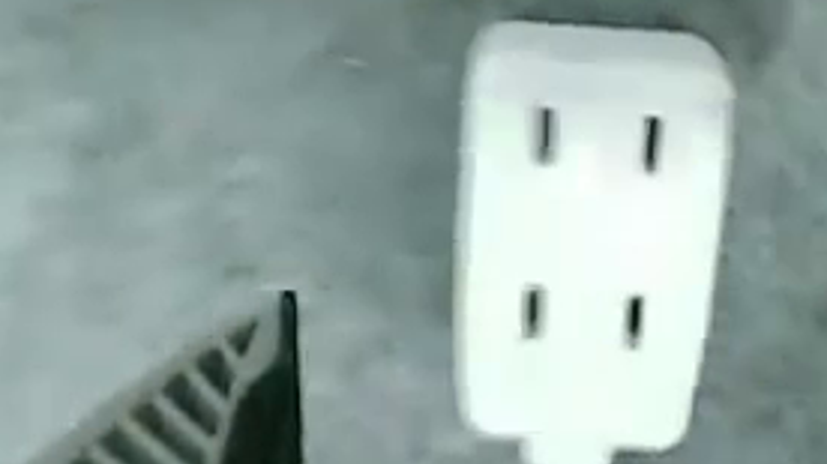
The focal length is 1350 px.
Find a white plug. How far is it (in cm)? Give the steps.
Pixel: (594, 157)
Opposite edges: (459, 245), (717, 259)
Size in pixels = sqrt((717 - 459)**2 + (259 - 245)**2) = 258 px
Physical size ~ 3.2 cm
Distance from the camera = focal length * physical size / size in pixels = 1350 * 3.2 / 258 = 16.7 cm
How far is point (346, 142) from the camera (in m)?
0.188
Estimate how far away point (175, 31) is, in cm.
18.7
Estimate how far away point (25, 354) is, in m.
0.204
